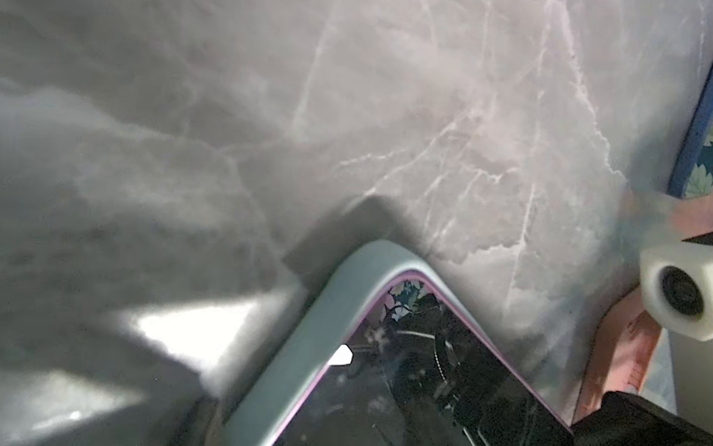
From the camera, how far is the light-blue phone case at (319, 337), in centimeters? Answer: The light-blue phone case at (319, 337) sits about 10.4 centimeters away.
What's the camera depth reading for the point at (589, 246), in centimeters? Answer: The camera is 22.5 centimeters from the point at (589, 246).
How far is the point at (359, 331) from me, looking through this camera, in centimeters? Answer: Approximately 10.5 centimeters.
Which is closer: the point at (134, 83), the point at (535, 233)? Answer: Pretty sure it's the point at (134, 83).
